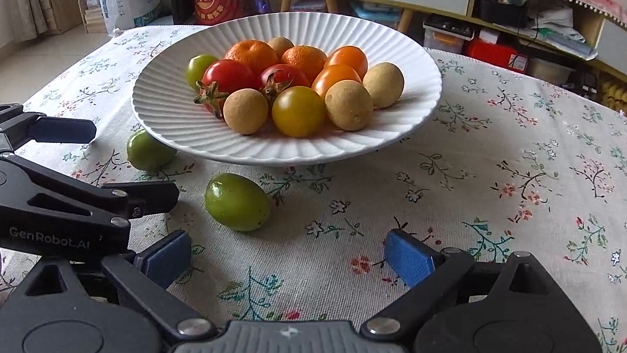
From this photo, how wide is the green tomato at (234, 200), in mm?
Approximately 34 millimetres.
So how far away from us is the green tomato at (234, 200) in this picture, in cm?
About 14.8 centimetres.
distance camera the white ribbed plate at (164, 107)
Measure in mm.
Depth: 189 millimetres.
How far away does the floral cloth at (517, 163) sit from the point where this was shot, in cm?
I'd say 18.9 centimetres.
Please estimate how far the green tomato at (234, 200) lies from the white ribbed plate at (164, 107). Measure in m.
Roughly 0.083 metres in a straight line.
